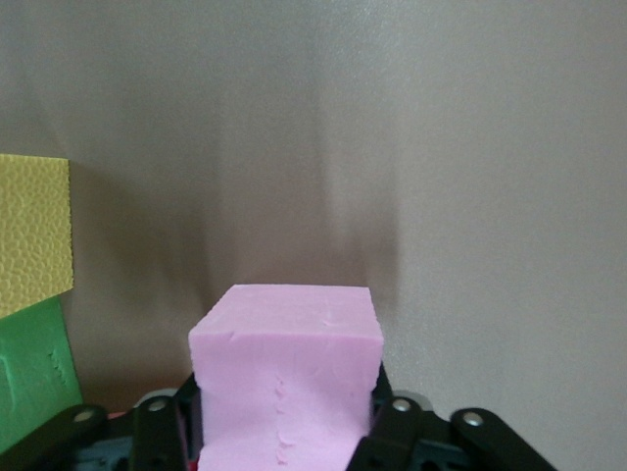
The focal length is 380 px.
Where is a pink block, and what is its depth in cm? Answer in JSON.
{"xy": [286, 355], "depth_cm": 12.2}
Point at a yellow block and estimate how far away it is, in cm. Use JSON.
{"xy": [35, 226], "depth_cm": 15.2}
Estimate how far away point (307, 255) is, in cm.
17.3
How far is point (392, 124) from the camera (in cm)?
16.4
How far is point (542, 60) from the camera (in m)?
0.160
